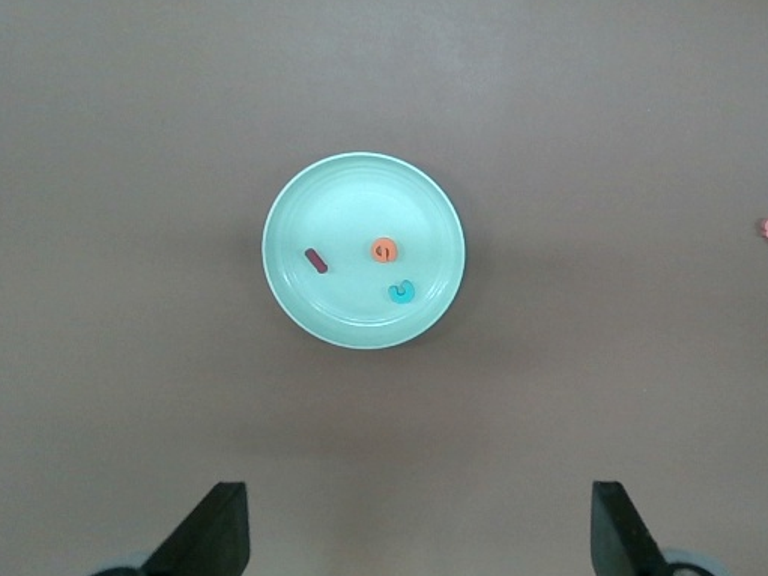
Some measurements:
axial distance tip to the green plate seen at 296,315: 42 centimeters
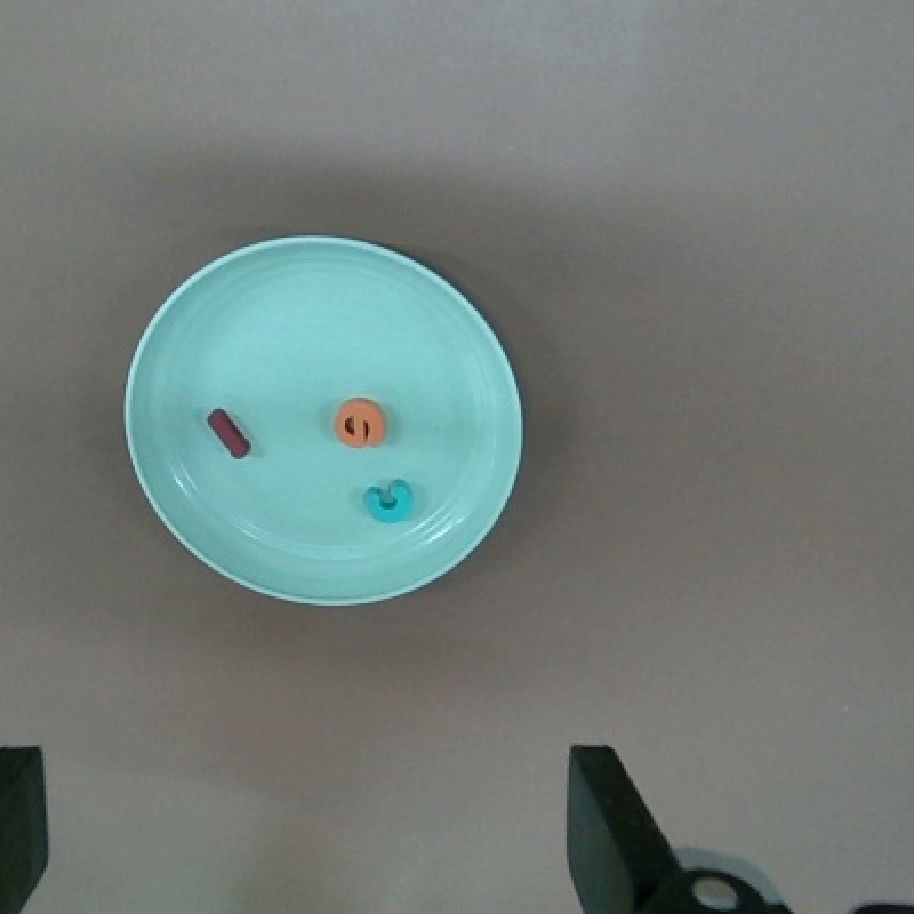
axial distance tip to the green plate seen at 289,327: 29 centimeters
